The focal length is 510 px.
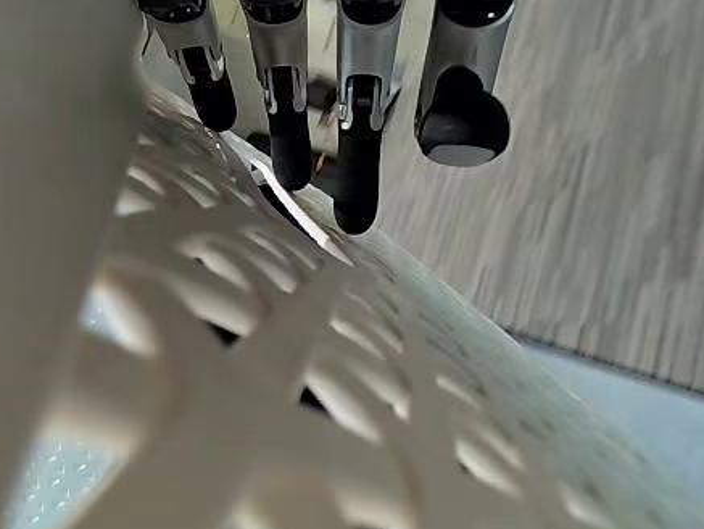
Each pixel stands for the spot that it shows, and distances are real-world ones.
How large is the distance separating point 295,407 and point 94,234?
0.045 m

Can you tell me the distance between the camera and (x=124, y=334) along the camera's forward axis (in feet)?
0.257

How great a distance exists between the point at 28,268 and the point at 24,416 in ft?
0.067

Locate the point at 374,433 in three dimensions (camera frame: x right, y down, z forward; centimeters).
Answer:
(0.4, 3.1, 9.6)

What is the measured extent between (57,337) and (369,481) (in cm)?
5.3

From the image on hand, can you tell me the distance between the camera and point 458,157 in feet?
0.402

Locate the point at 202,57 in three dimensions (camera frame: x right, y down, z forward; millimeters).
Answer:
(-44, -60, 144)

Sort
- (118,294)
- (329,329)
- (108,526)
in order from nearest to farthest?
(108,526) < (118,294) < (329,329)

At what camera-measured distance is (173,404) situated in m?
0.073

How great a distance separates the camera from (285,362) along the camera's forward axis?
9.7 cm

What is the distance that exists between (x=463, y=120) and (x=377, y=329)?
5.8 cm

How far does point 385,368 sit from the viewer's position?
11.9 cm

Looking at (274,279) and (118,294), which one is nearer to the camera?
(118,294)

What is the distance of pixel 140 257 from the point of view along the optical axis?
9.7 cm

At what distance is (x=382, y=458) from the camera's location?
0.299 ft

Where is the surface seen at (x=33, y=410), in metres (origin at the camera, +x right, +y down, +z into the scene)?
(-0.040, 0.018, 0.061)

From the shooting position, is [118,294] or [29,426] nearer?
[29,426]

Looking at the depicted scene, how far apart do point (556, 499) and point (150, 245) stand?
0.112 metres

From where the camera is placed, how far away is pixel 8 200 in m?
0.067

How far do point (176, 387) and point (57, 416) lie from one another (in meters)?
0.017

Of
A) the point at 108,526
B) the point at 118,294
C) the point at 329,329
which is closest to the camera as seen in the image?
the point at 108,526

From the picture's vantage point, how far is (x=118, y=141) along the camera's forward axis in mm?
88

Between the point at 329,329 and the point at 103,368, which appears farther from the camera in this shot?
the point at 329,329
